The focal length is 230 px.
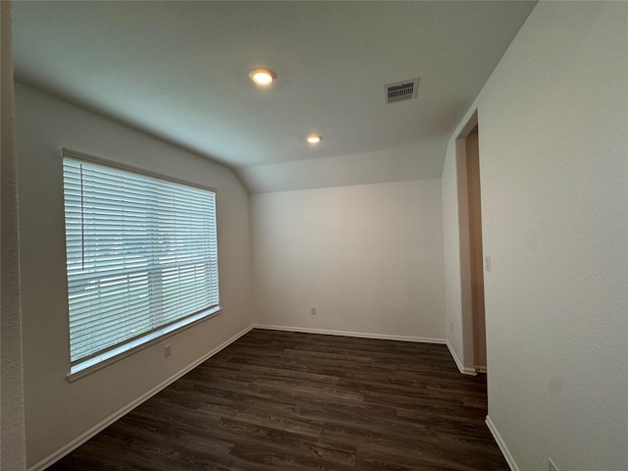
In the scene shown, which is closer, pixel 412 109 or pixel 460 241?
pixel 412 109

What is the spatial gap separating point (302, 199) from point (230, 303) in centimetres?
191

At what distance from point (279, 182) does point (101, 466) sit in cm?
320

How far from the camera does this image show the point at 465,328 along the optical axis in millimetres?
2324

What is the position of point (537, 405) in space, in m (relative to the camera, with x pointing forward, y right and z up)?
(1.15, 1.13, -0.86)

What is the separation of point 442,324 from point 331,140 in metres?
2.79

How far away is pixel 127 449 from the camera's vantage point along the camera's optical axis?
158 cm

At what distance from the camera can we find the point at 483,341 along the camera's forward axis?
92.0 inches

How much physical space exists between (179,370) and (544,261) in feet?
10.4

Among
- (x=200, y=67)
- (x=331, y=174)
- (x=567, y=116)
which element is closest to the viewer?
(x=567, y=116)

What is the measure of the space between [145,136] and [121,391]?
2.28 m

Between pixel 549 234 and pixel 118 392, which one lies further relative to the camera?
pixel 118 392

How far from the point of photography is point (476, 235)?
2.32 meters

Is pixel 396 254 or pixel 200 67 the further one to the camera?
pixel 396 254

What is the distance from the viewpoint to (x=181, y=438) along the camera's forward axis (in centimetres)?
167

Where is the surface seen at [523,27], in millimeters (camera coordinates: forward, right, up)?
(1143, 1056, 1047)

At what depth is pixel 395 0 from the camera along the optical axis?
3.30 ft

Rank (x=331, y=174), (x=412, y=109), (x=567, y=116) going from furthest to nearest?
(x=331, y=174) → (x=412, y=109) → (x=567, y=116)

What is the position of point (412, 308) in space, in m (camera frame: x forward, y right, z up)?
(3.18, 1.38, -1.03)

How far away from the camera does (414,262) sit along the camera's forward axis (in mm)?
3193

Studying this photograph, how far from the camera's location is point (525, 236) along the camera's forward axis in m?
1.19

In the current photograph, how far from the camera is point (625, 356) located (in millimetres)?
706

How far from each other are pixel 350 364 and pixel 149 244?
250 cm
